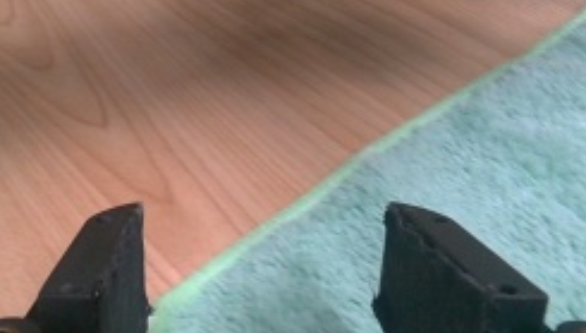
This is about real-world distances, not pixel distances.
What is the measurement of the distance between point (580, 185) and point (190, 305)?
0.117 metres

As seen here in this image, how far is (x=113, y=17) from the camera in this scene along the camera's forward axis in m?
0.208

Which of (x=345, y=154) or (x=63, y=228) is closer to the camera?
(x=63, y=228)

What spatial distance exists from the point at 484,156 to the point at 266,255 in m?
0.075

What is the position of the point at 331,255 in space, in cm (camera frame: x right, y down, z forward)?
(1.0, 2.4, 14.1)

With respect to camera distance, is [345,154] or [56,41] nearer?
[345,154]

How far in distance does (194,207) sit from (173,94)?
50 millimetres

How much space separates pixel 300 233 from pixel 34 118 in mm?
99

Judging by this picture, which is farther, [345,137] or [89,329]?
[345,137]

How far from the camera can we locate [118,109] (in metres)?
0.173

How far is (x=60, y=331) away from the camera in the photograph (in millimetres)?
64

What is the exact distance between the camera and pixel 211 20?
20.9 cm

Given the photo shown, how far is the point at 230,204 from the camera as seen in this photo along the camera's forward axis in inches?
5.92

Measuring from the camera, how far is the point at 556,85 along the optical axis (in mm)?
192

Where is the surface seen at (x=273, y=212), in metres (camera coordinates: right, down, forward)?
(-0.006, 0.013, 0.150)

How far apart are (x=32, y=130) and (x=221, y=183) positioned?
68 mm

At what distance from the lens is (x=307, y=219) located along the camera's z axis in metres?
0.149

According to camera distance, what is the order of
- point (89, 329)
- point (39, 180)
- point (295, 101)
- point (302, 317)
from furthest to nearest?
point (295, 101) → point (39, 180) → point (302, 317) → point (89, 329)

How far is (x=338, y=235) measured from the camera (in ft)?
0.478

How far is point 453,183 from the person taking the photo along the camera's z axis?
16.1cm

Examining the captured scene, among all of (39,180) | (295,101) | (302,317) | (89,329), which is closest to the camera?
(89,329)

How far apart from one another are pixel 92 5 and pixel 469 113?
0.152m

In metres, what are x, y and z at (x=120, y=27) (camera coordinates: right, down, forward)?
(-0.068, -0.055, 0.203)
